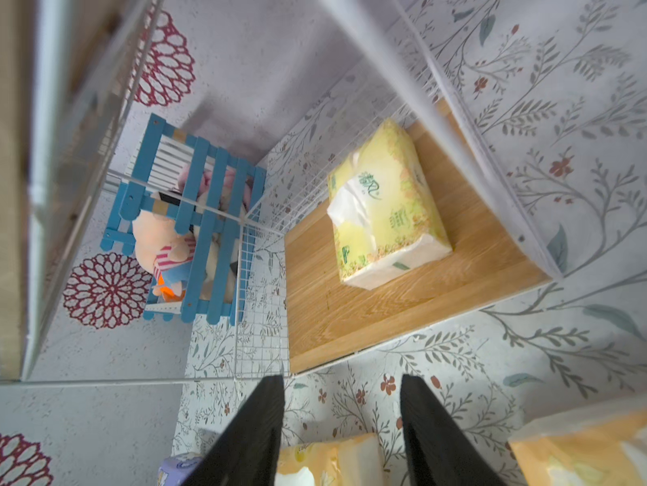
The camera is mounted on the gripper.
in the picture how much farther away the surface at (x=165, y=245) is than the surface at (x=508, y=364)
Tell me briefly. Around 12.1 inches, I think.
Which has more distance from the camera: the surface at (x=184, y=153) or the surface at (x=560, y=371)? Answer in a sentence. I think the surface at (x=184, y=153).
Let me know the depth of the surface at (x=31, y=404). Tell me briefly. About 21.8 inches.
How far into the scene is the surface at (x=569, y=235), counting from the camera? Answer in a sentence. That's 6.9 inches.
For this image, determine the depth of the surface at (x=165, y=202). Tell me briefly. Around 18.7 inches.
